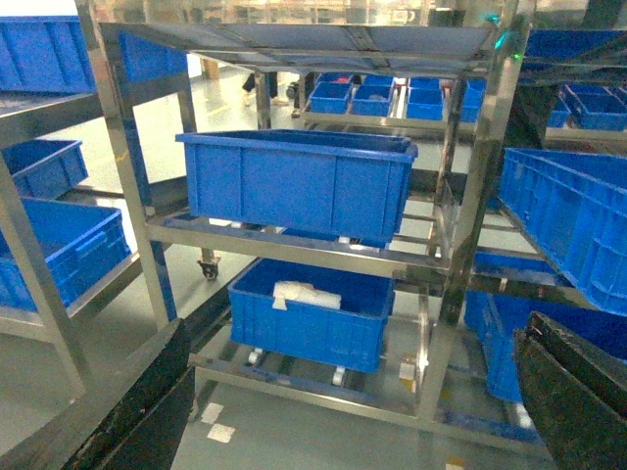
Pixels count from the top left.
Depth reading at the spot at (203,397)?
49.6 inches
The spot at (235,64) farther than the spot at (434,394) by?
10.3 inches
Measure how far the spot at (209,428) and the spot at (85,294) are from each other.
20.6 inches
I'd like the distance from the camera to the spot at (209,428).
46.1 inches
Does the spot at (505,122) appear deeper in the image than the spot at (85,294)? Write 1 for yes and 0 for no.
0
